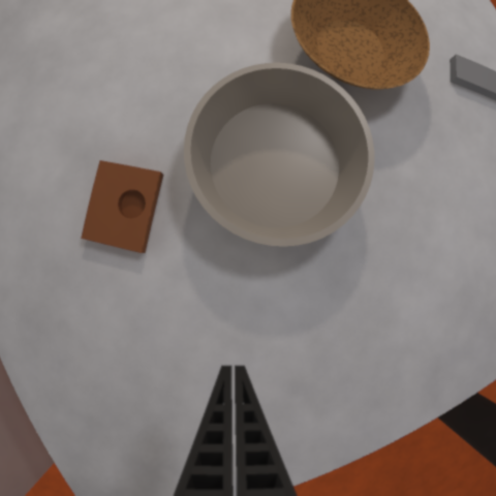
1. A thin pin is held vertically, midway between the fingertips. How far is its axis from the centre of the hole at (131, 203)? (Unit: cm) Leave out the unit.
11
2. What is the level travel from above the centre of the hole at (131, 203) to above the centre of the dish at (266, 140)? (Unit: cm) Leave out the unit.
11
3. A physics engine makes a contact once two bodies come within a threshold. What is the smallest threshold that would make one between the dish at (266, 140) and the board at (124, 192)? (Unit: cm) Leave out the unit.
3
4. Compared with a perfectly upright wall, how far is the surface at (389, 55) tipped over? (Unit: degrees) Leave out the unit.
43
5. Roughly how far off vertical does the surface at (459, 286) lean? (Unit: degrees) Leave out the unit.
90
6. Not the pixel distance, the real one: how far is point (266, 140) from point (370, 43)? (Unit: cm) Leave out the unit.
13
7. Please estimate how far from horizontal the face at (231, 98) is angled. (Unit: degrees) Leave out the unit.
77
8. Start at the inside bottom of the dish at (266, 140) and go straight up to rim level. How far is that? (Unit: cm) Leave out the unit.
4
